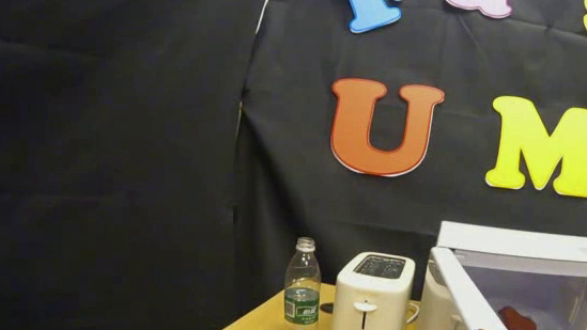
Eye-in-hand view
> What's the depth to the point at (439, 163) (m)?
approx. 0.799 m
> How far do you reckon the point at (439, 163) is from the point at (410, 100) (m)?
approx. 0.207 m
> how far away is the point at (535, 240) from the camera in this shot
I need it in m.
approx. 0.477 m
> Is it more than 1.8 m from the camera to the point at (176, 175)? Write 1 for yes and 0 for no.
0
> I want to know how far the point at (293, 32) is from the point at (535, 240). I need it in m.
approx. 0.901 m
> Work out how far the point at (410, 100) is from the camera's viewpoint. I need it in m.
approx. 0.846 m
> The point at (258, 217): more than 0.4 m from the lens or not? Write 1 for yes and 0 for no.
1
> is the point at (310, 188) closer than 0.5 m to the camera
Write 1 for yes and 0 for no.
0
